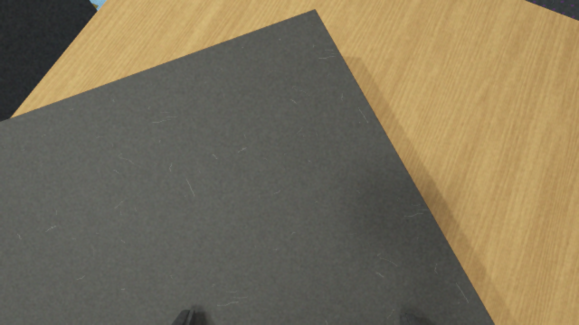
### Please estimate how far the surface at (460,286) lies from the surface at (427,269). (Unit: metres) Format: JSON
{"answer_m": 0.016}

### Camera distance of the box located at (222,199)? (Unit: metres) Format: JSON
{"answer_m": 0.147}

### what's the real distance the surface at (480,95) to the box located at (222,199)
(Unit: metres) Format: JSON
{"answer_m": 0.189}

